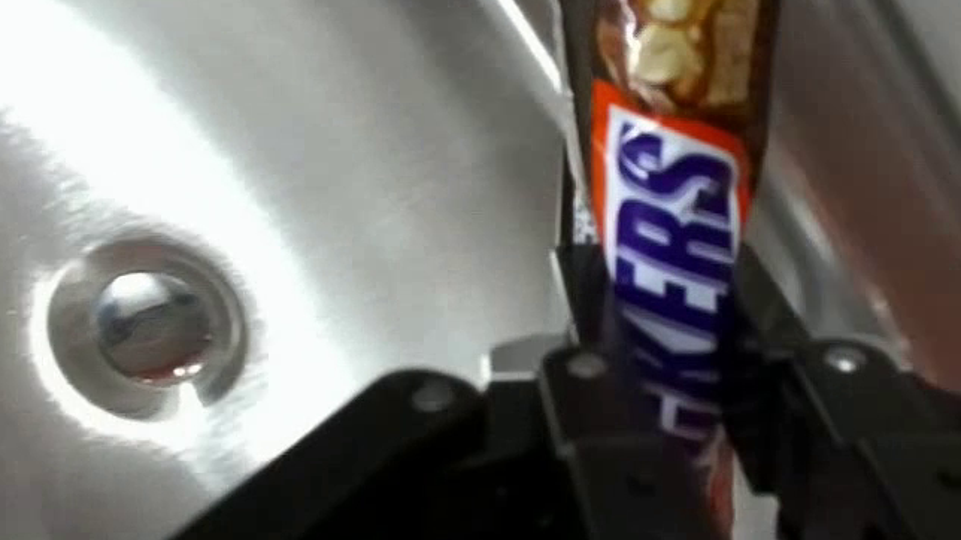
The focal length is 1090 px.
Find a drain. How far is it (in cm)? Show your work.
Position in the image: (145, 312)
Endpoints: (48, 328), (242, 328)
Size in the image = 242 − 48 = 194 px
True size ≈ 6.7 cm
Distance from the camera = focal length × true size ÷ size in the image = 1090 × 6.7 ÷ 194 = 37.6 cm
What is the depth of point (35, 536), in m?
0.394
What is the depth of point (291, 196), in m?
0.353
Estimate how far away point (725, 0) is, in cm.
13.6
